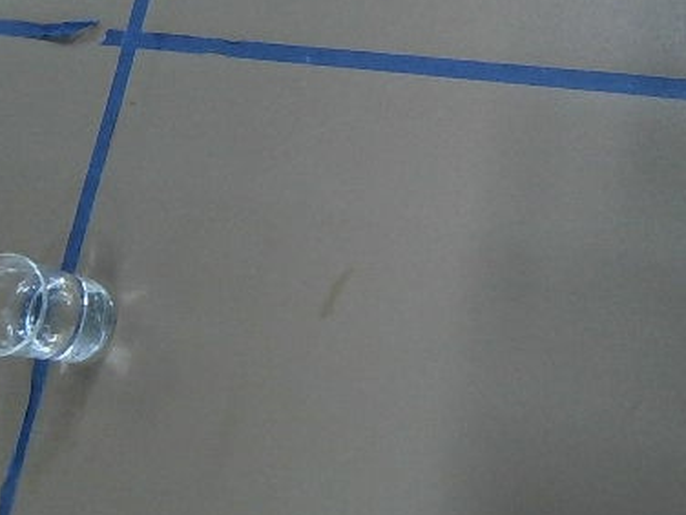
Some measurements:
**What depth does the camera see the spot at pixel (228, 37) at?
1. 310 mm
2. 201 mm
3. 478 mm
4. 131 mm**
3

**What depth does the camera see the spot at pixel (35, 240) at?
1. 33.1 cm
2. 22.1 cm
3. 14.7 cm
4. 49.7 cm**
4

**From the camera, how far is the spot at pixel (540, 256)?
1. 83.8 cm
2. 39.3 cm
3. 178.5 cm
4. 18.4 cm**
2

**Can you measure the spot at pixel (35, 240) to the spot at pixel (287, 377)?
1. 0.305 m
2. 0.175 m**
2

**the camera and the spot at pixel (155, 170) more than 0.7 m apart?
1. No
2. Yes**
1

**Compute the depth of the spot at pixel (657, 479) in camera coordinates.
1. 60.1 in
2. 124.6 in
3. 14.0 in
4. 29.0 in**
3

